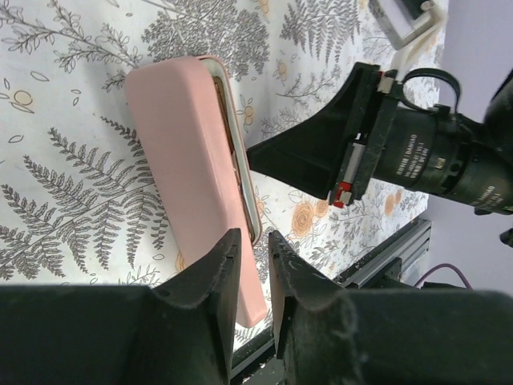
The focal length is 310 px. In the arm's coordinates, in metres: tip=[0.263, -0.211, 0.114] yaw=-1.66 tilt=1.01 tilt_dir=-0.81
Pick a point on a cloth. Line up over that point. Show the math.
Cloth: pixel (84, 220)
Where the gripper would land: (200, 220)
Error right in the picture ≈ -0.042 m
Error up in the picture ≈ -0.005 m
Picture right, in the arm's axes = (cos(yaw), sin(yaw)) = (cos(-1.66), sin(-1.66)) = (-0.089, -0.996)
Picture up, in the arm's axes = (-sin(yaw), cos(yaw)) = (0.996, -0.089)
Move = error right × picture right + error up × picture up = -0.042 × (-0.089, -0.996) + (-0.005) × (0.996, -0.089) = (-0.001, 0.042) m
Target = tip + move = (0.263, -0.211) + (-0.001, 0.042) = (0.262, -0.169) m
Distance to move = √((-0.001)² + 0.042²) = 0.042 m
Lined up to begin with (within 0.02 m)? 0.042 ≥ 0.02, so no
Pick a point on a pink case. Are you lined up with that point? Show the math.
Pink case: pixel (171, 96)
Where the gripper would land: (200, 220)
Error right in the picture ≈ -0.018 m
Error up in the picture ≈ 0.066 m
Picture right, in the arm's axes = (cos(yaw), sin(yaw)) = (cos(-1.66), sin(-1.66)) = (-0.089, -0.996)
Picture up, in the arm's axes = (-sin(yaw), cos(yaw)) = (0.996, -0.089)
Move = error right × picture right + error up × picture up = -0.018 × (-0.089, -0.996) + 0.066 × (0.996, -0.089) = (0.067, 0.012) m
Target = tip + move = (0.263, -0.211) + (0.067, 0.012) = (0.330, -0.199) m
Distance to move = √(0.067² + 0.012²) = 0.068 m
Lined up (within 0.02 m)? 0.068 ≥ 0.02, so no
